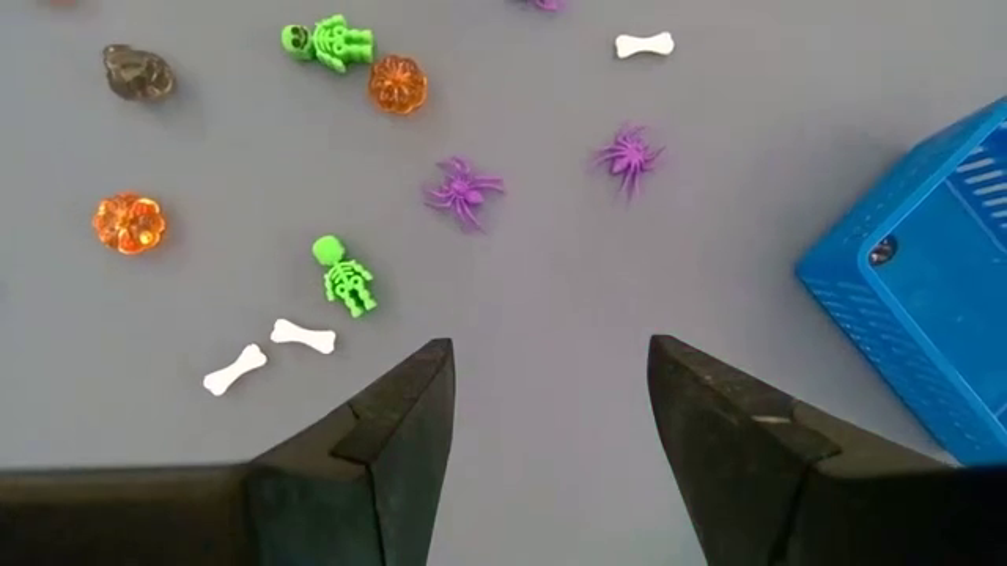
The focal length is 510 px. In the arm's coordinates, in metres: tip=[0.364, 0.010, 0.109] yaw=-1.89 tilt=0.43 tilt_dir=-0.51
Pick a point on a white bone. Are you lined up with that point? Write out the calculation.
White bone: at (217, 379)
Where the gripper would land: (504, 344)
Gap right in the picture ≈ -0.115 m
Gap up in the picture ≈ -0.014 m
Picture right, in the arm's axes = (cos(yaw), sin(yaw)) = (cos(-1.89), sin(-1.89)) = (-0.314, -0.949)
Picture up, in the arm's axes = (-sin(yaw), cos(yaw)) = (0.949, -0.314)
Move = gap right * picture right + gap up * picture up = -0.115 * (-0.314, -0.949) + (-0.014) * (0.949, -0.314) = (0.023, 0.114) m
Target = tip + move = (0.364, 0.010) + (0.023, 0.114) = (0.387, 0.124) m
Distance to move = sqrt(0.023^2 + 0.114^2) = 0.116 m
Lined up (within 0.02 m)? 0.116 >= 0.02, so no
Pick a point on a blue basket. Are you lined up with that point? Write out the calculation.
Blue basket: at (903, 269)
Where the gripper would land: (504, 344)
Gap right in the picture ≈ 0.190 m
Gap up in the picture ≈ 0.034 m
Picture right, in the arm's axes = (cos(yaw), sin(yaw)) = (cos(-1.89), sin(-1.89)) = (-0.314, -0.949)
Picture up, in the arm's axes = (-sin(yaw), cos(yaw)) = (0.949, -0.314)
Move = gap right * picture right + gap up * picture up = 0.190 * (-0.314, -0.949) + 0.034 * (0.949, -0.314) = (-0.027, -0.191) m
Target = tip + move = (0.364, 0.010) + (-0.027, -0.191) = (0.337, -0.181) m
Distance to move = sqrt((-0.027)^2 + (-0.191)^2) = 0.193 m
Lined up (within 0.02 m)? 0.193 >= 0.02, so no
